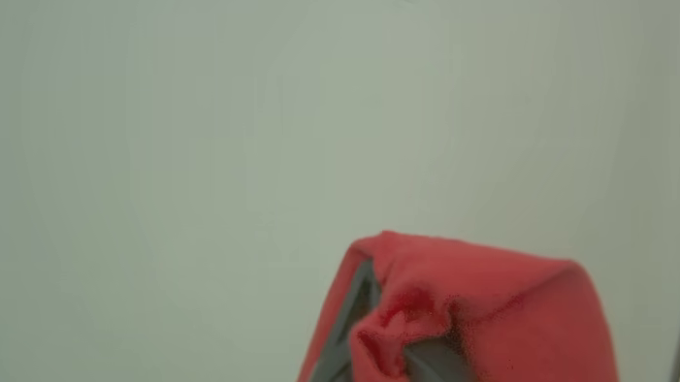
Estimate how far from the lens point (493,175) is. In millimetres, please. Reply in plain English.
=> The camera is separated from point (493,175) by 609 millimeters.
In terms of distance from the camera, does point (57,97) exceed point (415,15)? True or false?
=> False
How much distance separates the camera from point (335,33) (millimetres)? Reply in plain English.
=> Looking through the camera, point (335,33) is about 468 millimeters away.
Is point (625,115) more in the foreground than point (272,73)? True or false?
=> False
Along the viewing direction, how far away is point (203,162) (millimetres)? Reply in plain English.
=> The estimated depth of point (203,162) from the camera is 415 millimeters.
